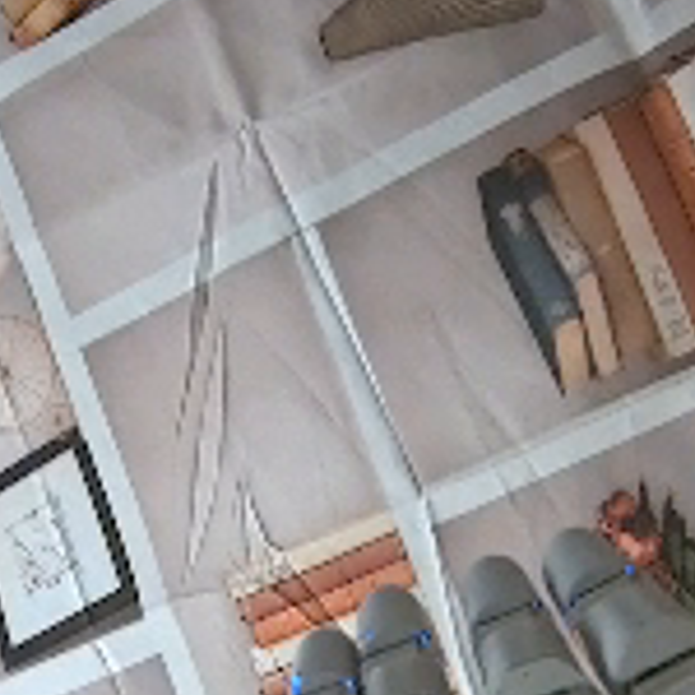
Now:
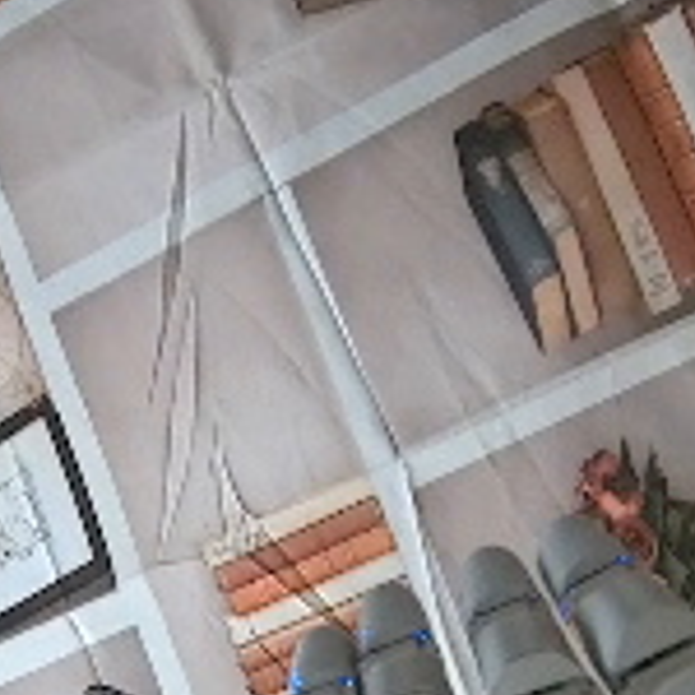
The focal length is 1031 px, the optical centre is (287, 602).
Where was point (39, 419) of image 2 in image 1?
[67, 451]
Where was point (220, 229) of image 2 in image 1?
[247, 269]
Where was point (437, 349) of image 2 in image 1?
[459, 389]
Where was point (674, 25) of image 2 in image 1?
[694, 76]
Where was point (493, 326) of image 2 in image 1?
[513, 367]
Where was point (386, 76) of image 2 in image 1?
[411, 122]
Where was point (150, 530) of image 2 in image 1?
[176, 561]
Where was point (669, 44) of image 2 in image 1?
[689, 94]
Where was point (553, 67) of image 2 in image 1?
[576, 114]
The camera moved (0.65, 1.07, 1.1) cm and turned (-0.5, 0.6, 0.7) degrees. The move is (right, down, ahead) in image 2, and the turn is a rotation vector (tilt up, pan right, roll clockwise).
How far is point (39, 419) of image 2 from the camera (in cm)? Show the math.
Same point in image 1: (67, 451)
Lens distortion: small, but non-square pixels can throw off triangulation
Depth ≈ 60.4 cm
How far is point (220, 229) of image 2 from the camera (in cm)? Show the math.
Same point in image 1: (247, 269)
Lens distortion: small, but non-square pixels can throw off triangulation
Depth ≈ 57.2 cm
